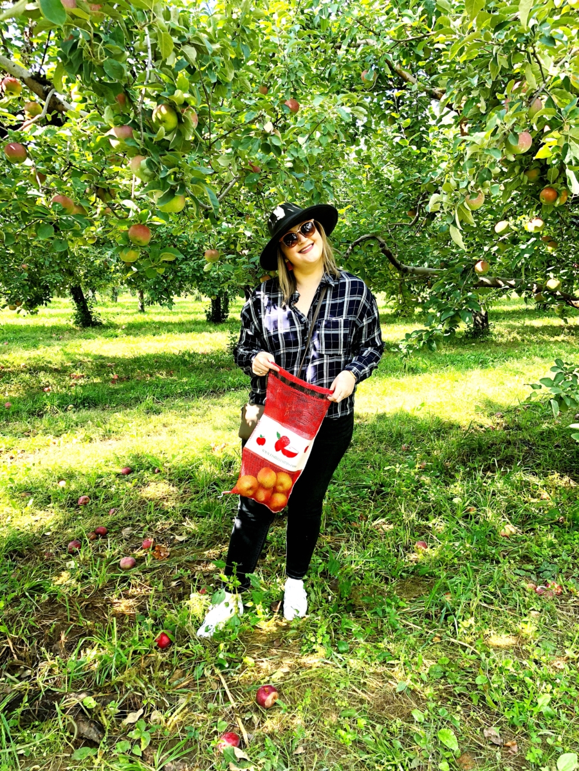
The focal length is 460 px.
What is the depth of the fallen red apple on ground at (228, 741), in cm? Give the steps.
Opposite edges: (217, 742), (240, 742)
Actual size ≈ 8.4 cm
Size in the image = 240 - 217 = 23 px
Depth = focal length × actual size / size in the image = 460 × 8.4 / 23 = 168.0 cm
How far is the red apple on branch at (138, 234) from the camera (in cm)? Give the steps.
Opposite edges: (128, 234), (151, 234)
Actual size ≈ 9.4 cm
Size in the image = 151 - 128 = 23 px
Depth = focal length × actual size / size in the image = 460 × 9.4 / 23 = 188.0 cm
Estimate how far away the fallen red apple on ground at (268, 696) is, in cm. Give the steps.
Opposite edges: (267, 684), (267, 708)
Actual size ≈ 9.4 cm
Size in the image = 708 - 684 = 24 px
Depth = focal length × actual size / size in the image = 460 × 9.4 / 24 = 180.2 cm
